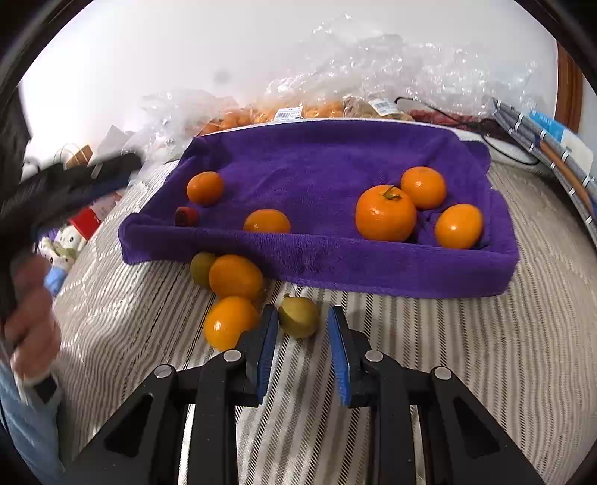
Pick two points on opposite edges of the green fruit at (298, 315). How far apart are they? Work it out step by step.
Actual size ~ 2.3 cm
Endpoints: (298, 339), (299, 296)
Size in the image = sqrt((299 - 298)**2 + (339 - 296)**2) = 43 px
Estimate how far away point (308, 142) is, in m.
0.272
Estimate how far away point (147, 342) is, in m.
0.140
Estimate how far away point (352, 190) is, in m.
0.203
